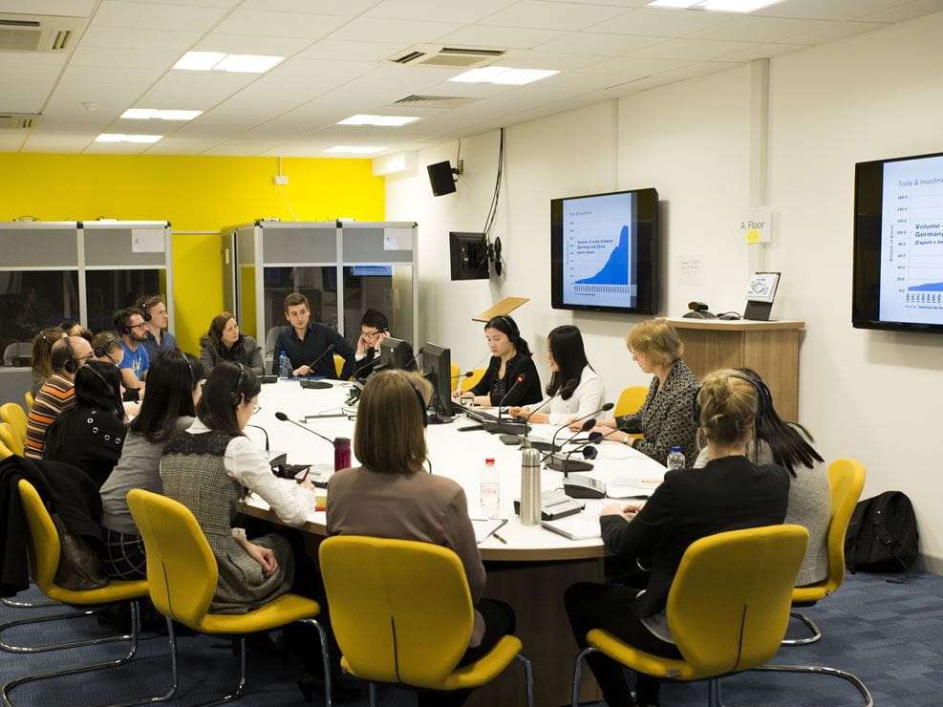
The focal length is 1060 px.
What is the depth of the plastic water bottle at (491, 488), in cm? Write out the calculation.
Endpoints: (488, 457), (490, 519)
Physical size ≈ 20.6 cm
Size in the image = √((490 - 488)² + (519 - 457)²) = 62 px
Depth = focal length · physical size / size in the image = 1060 · 20.6 / 62 = 352.2 cm
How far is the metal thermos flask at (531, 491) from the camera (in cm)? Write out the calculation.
Endpoints: (532, 447), (529, 525)
Physical size ≈ 24.7 cm
Size in the image = √((532 - 529)² + (525 - 447)²) = 78 px
Depth = focal length · physical size / size in the image = 1060 · 24.7 / 78 = 335.7 cm
